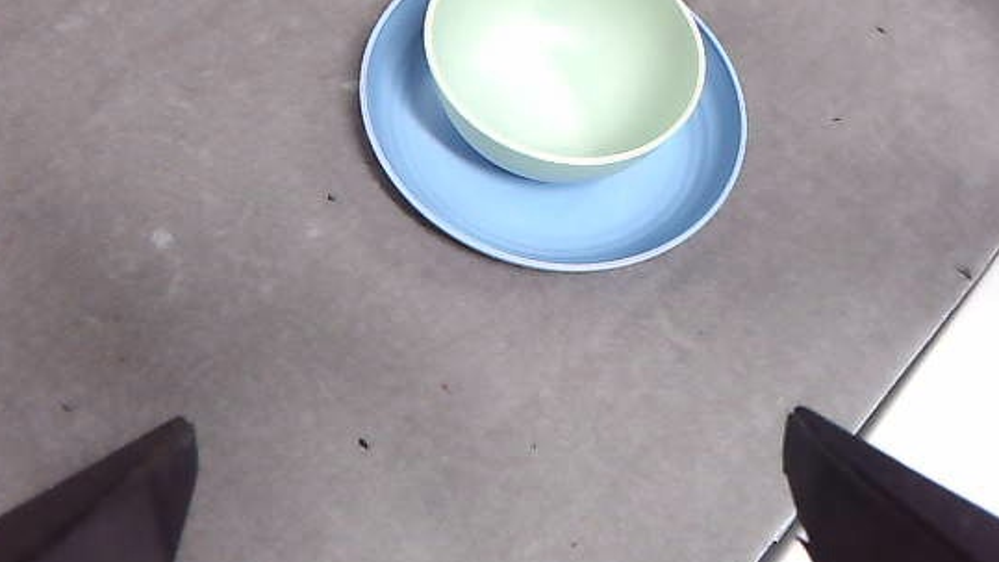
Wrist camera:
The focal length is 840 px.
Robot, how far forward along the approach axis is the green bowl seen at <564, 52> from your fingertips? 0.368 meters
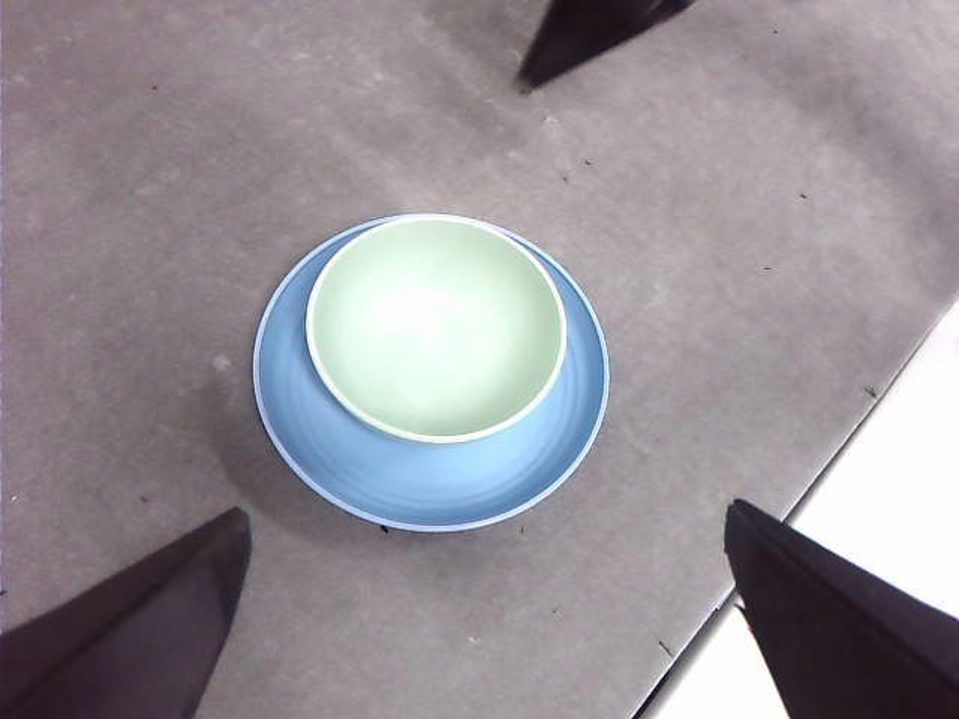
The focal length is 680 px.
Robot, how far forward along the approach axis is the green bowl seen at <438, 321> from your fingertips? 0.294 meters
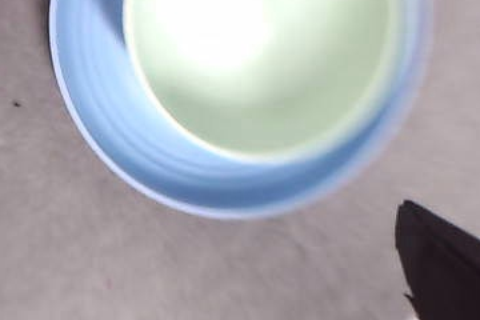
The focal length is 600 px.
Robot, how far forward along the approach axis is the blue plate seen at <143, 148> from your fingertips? 0.183 meters
